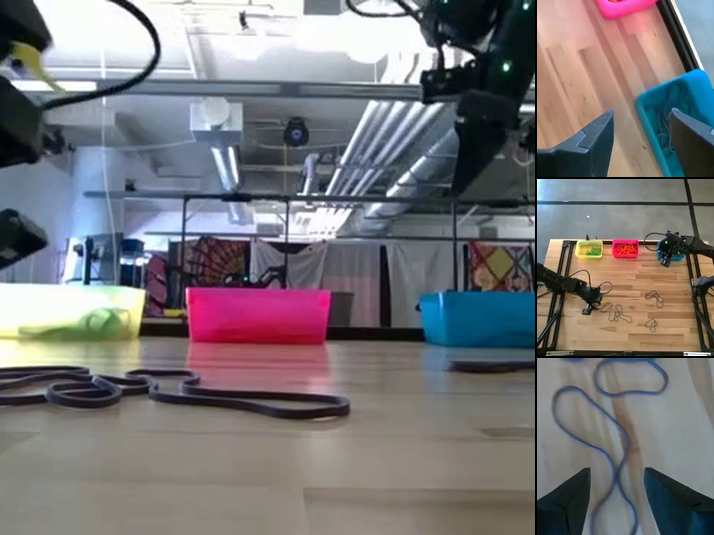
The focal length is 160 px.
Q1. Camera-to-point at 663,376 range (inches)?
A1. 6.5

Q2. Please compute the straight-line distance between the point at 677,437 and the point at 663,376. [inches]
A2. 2.5

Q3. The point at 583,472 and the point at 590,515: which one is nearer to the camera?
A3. point at 583,472

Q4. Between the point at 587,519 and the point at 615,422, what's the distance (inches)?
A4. 3.3

